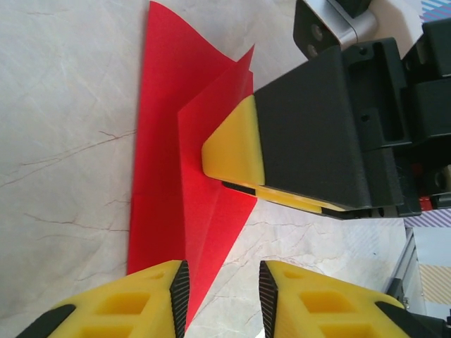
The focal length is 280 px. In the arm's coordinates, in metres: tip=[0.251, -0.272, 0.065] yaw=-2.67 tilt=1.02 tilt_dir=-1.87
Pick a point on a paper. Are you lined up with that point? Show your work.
Paper: at (162, 162)
Where the gripper would land if it went straight down: (145, 263)
Offset right in the picture: about 0.006 m
Offset up in the picture: about 0.047 m
Picture right, in the arm's axes = (cos(yaw), sin(yaw)) = (cos(-2.67), sin(-2.67)) = (-0.891, -0.454)
Picture up, in the arm's axes = (-sin(yaw), cos(yaw)) = (0.454, -0.891)
Move = offset right * picture right + offset up * picture up = 0.006 * (-0.891, -0.454) + 0.047 * (0.454, -0.891) = (0.016, -0.045) m
Target = tip + move = (0.251, -0.272) + (0.016, -0.045) = (0.267, -0.317) m
Distance to move = sqrt(0.016^2 + (-0.045)^2) = 0.048 m
Lined up (within 0.02 m)? 0.048 >= 0.02, so no
